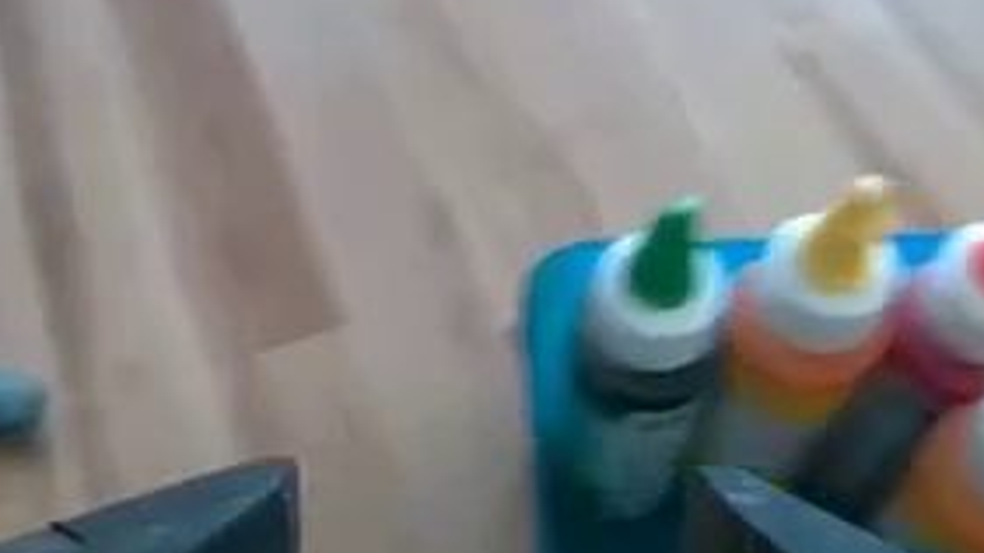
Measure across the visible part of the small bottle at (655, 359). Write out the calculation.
Actual size: about 3.0 cm
Opposite edges: (577, 346), (711, 369)
Size in pixels = sqrt((711 - 577)^2 + (369 - 346)^2) = 136 px
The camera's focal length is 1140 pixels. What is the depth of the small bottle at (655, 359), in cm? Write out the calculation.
Distance from the camera = focal length * actual size / size in pixels = 1140 * 3.0 / 136 = 25.1 cm
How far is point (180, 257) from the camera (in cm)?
37.2
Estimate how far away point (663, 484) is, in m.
0.303
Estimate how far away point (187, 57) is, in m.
0.416
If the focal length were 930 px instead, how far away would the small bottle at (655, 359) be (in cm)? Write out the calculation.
Distance from the camera = focal length * actual size / size in pixels = 930 * 3.0 / 136 = 20.5 cm
